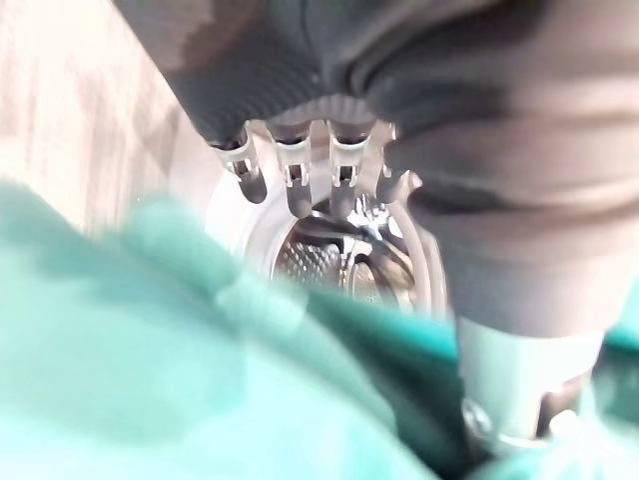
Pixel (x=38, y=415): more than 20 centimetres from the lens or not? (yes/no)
no
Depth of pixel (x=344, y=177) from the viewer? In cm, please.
about 16.6 centimetres
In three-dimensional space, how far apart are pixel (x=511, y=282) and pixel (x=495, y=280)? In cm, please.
about 0.3 centimetres
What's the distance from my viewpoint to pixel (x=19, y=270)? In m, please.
about 0.109 metres
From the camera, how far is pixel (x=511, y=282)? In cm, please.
about 6.1 centimetres
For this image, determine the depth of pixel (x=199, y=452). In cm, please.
about 8.6 centimetres
